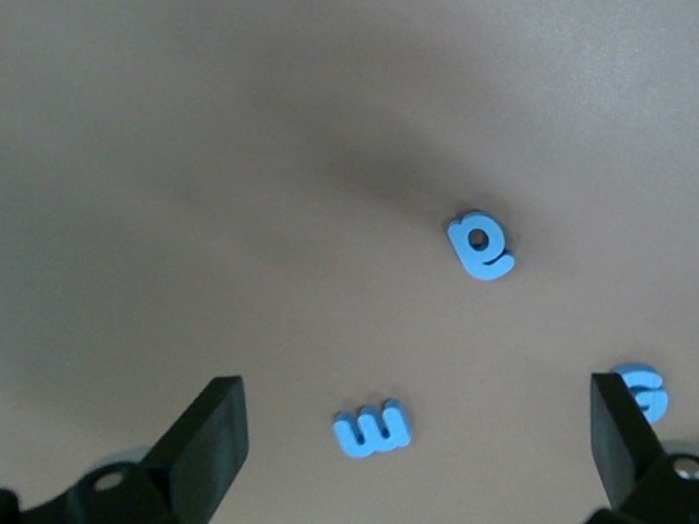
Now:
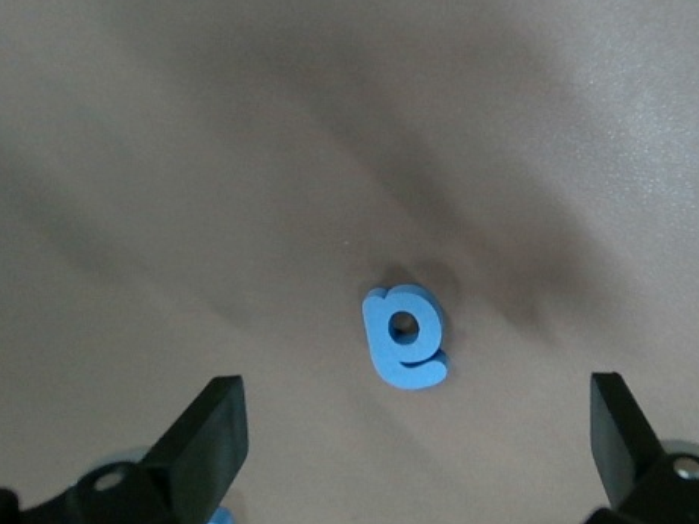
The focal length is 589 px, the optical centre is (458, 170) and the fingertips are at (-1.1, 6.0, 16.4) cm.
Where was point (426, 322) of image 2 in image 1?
[492, 232]
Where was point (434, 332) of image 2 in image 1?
[499, 238]
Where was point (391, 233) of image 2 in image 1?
[453, 182]
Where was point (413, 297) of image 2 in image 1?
[479, 218]
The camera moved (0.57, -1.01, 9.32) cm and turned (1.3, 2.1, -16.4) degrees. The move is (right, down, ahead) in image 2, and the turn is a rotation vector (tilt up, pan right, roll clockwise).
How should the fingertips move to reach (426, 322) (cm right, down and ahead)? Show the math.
Match in image 1: (492, 232)
Lens distortion: small
With the camera's turn undone = (492, 232) rotated by (-1.3, -2.1, 16.4) degrees = (450, 249)
Shift in y = 249 - 322 = -73 px
Pixels from centre = 249 - 170 = 79 px
Depth = (focal length * move down - pixels from centre * move ahead) / shift = (589 * (-1.01) - 79 * 9.32) / (-73) = (-594.89 - 736.28) / (-73) = -1331.17 / (-73) = 18.2 cm
Right of the camera = (x - centre x) * depth / focal length = (426 - 458) * 18.2 / 589 = -1.0 cm
Down from the camera = (y - centre y) * depth / focal length = (322 - 170) * 18.2 / 589 = 4.7 cm
Offset = (right, down, depth) - fingertips = (-1.0, 4.7, 18.2) - (-1.1, 6.0, 16.4) = (0.1, -1.3, 1.8) cm
Would closing now pinch that exact spot? no
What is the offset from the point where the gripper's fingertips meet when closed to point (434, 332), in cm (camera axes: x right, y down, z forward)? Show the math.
Match in image 1: (499, 238)
Lens distortion: small
With the camera's turn undone = (499, 238) rotated by (-1.3, -2.1, 16.4) degrees = (455, 257)
Shift in y = 257 - 332 = -75 px
Pixels from centre = 257 - 170 = 87 px
Depth = (focal length * move down - pixels from centre * move ahead) / shift = (589 * (-1.01) - 87 * 9.32) / (-75) = (-594.89 - 810.84) / (-75) = -1405.73 / (-75) = 18.7 cm
Right of the camera = (x - centre x) * depth / focal length = (434 - 458) * 18.7 / 589 = -0.8 cm
Down from the camera = (y - centre y) * depth / focal length = (332 - 170) * 18.7 / 589 = 5.1 cm
Offset = (right, down, depth) - fingertips = (-0.8, 5.1, 18.7) - (-1.1, 6.0, 16.4) = (0.3, -0.9, 2.3) cm
Would closing now pinch that exact spot? no
